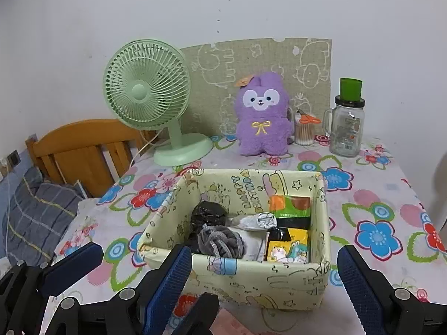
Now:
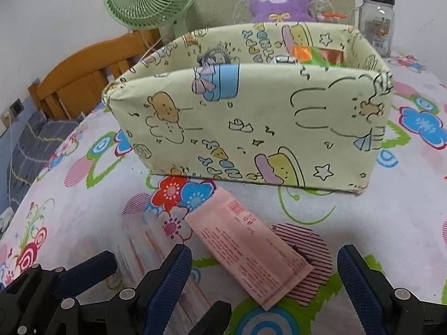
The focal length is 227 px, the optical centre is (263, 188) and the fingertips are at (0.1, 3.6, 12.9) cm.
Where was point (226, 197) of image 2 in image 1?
[228, 316]
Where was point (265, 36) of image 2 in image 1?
[249, 182]
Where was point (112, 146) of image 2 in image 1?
[127, 254]
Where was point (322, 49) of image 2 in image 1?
[293, 197]
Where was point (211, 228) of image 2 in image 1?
out of view
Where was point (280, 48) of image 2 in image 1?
[261, 191]
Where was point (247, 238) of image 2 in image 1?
out of view
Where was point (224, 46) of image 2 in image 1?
[217, 186]
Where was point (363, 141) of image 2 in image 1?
[312, 291]
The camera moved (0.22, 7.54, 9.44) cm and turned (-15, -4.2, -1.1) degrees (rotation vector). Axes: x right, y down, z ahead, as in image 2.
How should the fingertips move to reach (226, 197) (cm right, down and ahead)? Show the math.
Match in image 1: (228, 316)
Lens distortion: too large to triangulate
Estimated depth ≈ 16.7 cm
Right of the camera = (x - centre x) × depth / focal length = (226 - 263) × 16.7 / 227 = -2.7 cm
Down from the camera = (y - centre y) × depth / focal length = (197 - 188) × 16.7 / 227 = 0.7 cm
From the fingertips = (right, down, depth) - fingertips = (-2.7, 0.7, 16.7) - (0.1, 3.6, 12.9) = (-2.8, -2.9, 3.8) cm
If I closed now, would that point be between the fingertips? no
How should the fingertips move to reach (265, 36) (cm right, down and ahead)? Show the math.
Match in image 1: (249, 182)
Lens distortion: too large to triangulate
Estimated depth ≈ 20.6 cm
Right of the camera ≈ 0.1 cm
Down from the camera ≈ -16.4 cm
From the fingertips = (right, down, depth) - fingertips = (0.1, -16.4, 20.6) - (0.1, 3.6, 12.9) = (0.0, -20.0, 7.7) cm
If I closed now, would that point be between the fingertips? no
